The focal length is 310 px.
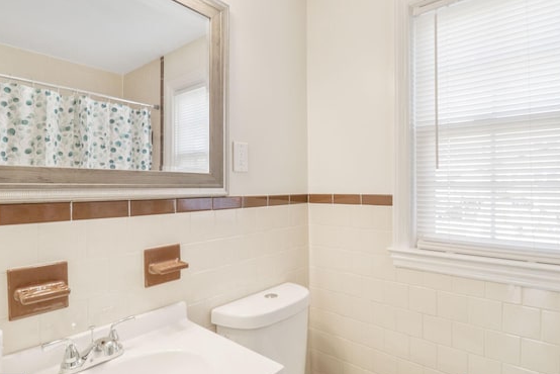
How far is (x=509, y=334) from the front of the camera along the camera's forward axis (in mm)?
1199

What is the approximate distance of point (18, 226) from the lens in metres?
0.80

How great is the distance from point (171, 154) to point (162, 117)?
0.13 metres

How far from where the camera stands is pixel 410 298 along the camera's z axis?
142 cm

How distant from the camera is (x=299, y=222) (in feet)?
5.55

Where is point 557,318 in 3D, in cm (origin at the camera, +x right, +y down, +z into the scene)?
(99, 47, 111)

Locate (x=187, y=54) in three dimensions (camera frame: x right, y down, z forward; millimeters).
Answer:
(-352, -506, 1171)

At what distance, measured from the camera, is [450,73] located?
4.38 ft

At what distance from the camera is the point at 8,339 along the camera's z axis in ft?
2.57

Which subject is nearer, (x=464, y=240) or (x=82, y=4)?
(x=82, y=4)

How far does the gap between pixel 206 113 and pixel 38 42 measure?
0.54 metres

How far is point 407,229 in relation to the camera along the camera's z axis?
1.41m

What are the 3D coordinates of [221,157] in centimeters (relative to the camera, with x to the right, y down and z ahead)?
(-24, -12, 127)

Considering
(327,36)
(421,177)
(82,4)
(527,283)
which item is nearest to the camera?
(82,4)

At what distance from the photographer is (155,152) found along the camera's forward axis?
107 centimetres

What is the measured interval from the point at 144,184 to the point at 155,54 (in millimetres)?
461

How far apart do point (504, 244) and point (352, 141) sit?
0.78 metres

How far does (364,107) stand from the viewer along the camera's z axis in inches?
60.5

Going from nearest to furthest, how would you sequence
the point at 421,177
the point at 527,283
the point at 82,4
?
the point at 82,4
the point at 527,283
the point at 421,177

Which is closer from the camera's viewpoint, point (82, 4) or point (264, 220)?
point (82, 4)

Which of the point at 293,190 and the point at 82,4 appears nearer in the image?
the point at 82,4

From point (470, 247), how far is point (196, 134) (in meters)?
1.20

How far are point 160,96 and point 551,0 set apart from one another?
57.6 inches
